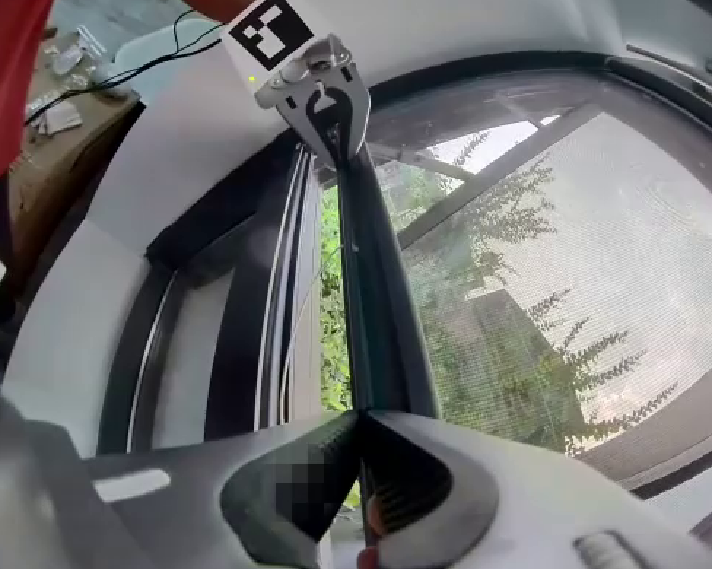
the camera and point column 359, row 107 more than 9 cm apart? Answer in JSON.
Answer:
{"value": true}
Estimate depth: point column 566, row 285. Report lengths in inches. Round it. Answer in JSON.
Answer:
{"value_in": 12}
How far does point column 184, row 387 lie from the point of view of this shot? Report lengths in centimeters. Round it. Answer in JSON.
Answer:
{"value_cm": 55}
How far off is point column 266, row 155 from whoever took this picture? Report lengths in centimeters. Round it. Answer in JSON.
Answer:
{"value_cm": 44}
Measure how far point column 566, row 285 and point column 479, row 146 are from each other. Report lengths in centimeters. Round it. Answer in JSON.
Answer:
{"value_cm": 37}
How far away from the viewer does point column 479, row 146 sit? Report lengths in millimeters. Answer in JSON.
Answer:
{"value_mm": 449}
